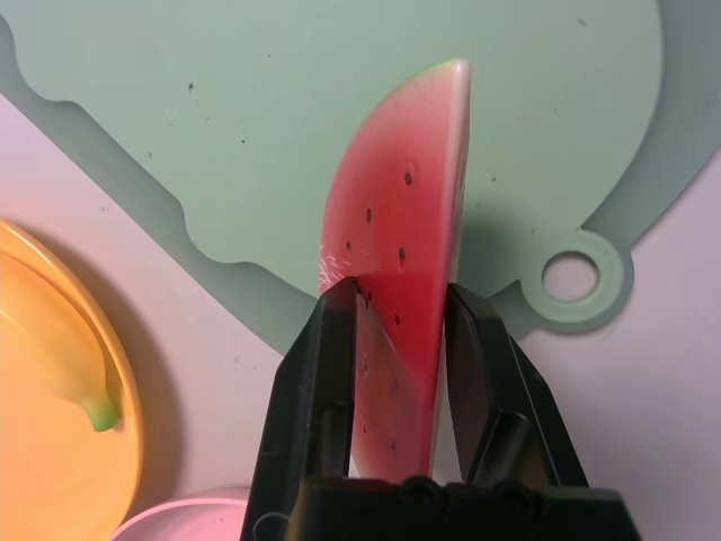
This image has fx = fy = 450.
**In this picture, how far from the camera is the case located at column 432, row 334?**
Can't see any case.

